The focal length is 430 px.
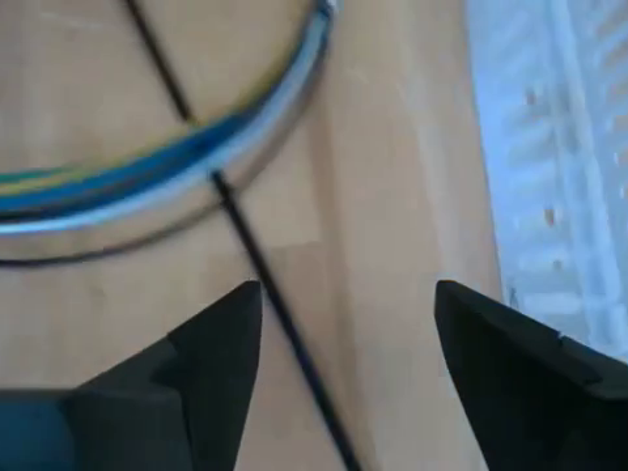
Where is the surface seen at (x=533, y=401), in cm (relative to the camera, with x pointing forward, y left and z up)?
(6.8, -3.5, -2.7)

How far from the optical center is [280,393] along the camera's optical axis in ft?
0.476

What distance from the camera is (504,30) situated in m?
0.161

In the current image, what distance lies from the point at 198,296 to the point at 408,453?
0.092 meters

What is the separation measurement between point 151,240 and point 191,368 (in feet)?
0.305

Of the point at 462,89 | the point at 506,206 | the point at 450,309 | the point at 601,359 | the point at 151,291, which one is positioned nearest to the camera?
the point at 601,359

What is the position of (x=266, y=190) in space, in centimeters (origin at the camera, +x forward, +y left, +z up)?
(15.8, 1.8, 1.7)

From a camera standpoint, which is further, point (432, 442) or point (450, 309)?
point (432, 442)

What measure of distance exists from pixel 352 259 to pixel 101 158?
0.096 meters

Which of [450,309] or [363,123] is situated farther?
[363,123]

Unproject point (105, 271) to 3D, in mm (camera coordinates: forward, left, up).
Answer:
(141, 70, -12)

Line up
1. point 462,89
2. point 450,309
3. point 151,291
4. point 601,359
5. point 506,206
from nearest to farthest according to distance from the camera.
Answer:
point 601,359 → point 450,309 → point 151,291 → point 506,206 → point 462,89

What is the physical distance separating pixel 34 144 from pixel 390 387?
0.151 metres

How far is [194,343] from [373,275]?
3.88 inches

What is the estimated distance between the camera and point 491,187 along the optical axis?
0.567 ft

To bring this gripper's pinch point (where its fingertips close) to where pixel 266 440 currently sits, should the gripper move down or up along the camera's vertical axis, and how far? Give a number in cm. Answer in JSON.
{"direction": "down", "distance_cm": 4.9}

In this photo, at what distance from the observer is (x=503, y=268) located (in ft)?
0.544

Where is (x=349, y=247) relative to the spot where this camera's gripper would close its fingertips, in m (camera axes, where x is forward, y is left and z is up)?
(0.051, -0.003, 0.014)

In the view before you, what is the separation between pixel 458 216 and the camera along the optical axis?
17.2cm

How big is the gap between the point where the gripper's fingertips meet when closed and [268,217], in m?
0.060

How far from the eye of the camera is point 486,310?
87 mm

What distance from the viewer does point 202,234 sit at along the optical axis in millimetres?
150

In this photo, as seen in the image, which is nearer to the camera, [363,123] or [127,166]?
[127,166]

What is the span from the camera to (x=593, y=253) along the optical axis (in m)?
0.124

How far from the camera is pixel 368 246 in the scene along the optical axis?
6.38 inches

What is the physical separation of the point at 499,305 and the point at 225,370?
0.058 meters

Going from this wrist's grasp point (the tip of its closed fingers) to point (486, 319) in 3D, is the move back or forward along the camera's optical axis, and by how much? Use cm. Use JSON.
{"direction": "back", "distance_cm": 2.6}
